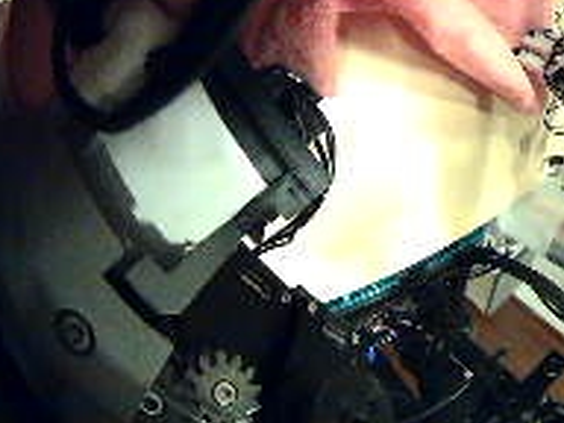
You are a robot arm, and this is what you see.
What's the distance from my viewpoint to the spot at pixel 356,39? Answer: ~4.3 inches.
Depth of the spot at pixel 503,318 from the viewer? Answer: ~35.8 inches.
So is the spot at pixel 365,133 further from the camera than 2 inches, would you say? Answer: Yes.
